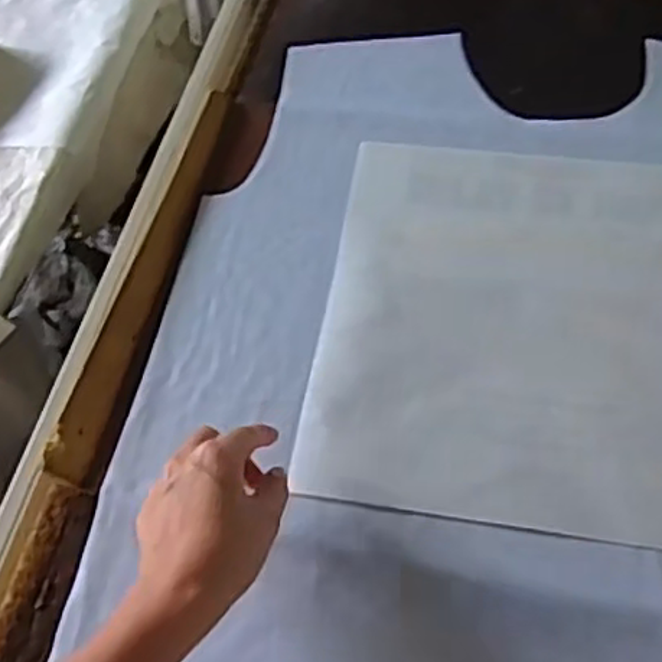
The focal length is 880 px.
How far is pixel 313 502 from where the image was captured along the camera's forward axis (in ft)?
1.820

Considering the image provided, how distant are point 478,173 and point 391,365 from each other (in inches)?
9.19

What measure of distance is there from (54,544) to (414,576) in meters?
0.222

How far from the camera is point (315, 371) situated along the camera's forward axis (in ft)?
2.036

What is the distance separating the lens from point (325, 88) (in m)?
0.827

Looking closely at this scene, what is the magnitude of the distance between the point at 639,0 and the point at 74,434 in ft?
2.301

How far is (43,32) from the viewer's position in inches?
51.03

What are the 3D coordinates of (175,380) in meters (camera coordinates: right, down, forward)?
(-0.110, 0.035, 0.616)

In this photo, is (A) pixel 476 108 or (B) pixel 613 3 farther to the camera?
(B) pixel 613 3

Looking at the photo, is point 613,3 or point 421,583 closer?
point 421,583

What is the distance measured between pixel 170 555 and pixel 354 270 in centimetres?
30.9

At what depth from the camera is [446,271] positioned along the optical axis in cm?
68.9

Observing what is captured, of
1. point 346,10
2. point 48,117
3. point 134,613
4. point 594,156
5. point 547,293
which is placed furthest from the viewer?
point 48,117

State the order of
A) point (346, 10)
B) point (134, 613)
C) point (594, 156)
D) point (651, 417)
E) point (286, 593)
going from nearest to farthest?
point (134, 613) < point (286, 593) < point (651, 417) < point (594, 156) < point (346, 10)

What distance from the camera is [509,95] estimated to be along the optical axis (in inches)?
32.79

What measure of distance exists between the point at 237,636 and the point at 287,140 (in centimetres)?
44.0

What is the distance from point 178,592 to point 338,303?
0.963 feet

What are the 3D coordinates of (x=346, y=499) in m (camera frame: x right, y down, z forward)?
(0.009, 0.105, 0.557)

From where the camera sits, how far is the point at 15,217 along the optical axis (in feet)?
3.417

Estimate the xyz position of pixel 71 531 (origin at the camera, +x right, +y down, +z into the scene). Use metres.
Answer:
(-0.164, 0.127, 0.545)

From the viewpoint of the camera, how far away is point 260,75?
84.1 centimetres

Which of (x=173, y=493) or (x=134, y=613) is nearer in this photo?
(x=134, y=613)

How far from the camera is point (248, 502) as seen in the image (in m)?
0.472
